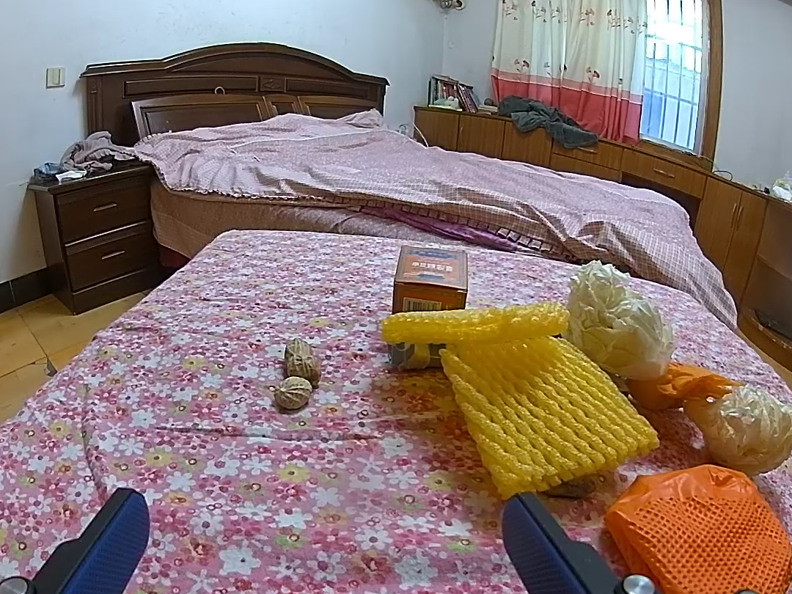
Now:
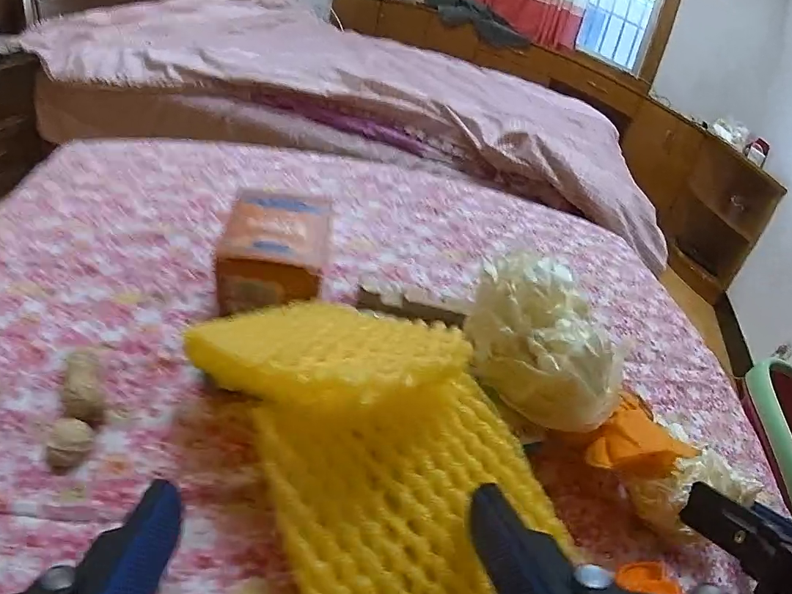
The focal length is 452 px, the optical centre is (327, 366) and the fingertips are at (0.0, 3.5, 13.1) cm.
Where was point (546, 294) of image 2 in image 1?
[610, 282]
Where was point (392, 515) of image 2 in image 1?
[534, 406]
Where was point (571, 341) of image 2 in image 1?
[630, 308]
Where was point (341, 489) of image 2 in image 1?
[500, 390]
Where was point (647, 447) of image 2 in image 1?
[697, 375]
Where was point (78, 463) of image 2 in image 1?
[301, 407]
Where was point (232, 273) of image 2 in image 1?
[405, 295]
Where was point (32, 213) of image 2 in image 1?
[217, 271]
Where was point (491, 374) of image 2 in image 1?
[585, 346]
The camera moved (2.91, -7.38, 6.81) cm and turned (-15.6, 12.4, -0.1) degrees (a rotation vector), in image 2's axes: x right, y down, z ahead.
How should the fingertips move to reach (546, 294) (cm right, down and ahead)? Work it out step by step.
Same point in image 1: (610, 282)
Lens distortion: too large to triangulate
Depth by eye ~ 14.1 cm
Right of the camera ~ 7.5 cm
Down from the camera ~ -2.5 cm
Offset = (right, down, depth) - fingertips = (7.5, -2.5, 14.1) - (0.0, 3.5, 13.1) = (7.5, -6.0, 1.0) cm
Between the fingers? no
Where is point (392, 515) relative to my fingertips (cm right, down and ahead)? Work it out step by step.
Same point in image 1: (534, 406)
Lens distortion: large, but it mostly cancels out here
Without the rotation = (534, 406) rotated by (15.6, -12.4, 0.1) degrees = (426, 283)
Disparity in y = 283 - 515 = -232 px
Pixels from centre = 283 - 366 = -83 px
Depth = (focal length * move down - pixels from centre * move ahead) / disparity = (452 * (-7.38) - (-83) * 6.81) / (-232) = (-3335.76 - (-565.23)) / (-232) = -2770.53 / (-232) = 11.9 cm
Right of the camera ~ 1.8 cm
Down from the camera ~ 4.1 cm
Offset = (right, down, depth) - fingertips = (1.8, 4.1, 11.9) - (0.0, 3.5, 13.1) = (1.8, 0.6, -1.2) cm
Between the fingers? yes
